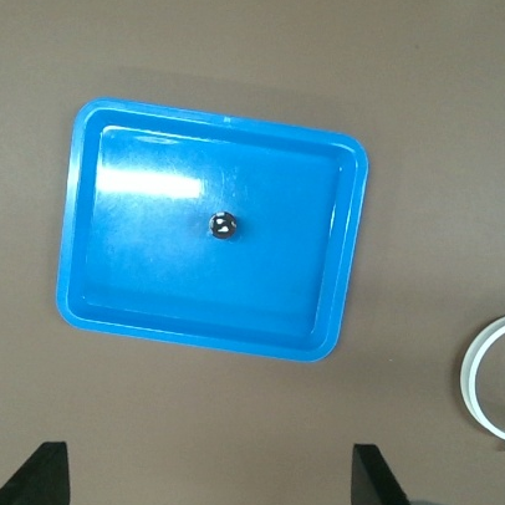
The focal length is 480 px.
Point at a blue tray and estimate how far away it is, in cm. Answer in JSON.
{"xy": [335, 332], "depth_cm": 56.7}
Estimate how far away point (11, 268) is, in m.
0.58
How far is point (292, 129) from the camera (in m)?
0.54
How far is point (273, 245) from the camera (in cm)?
58.0
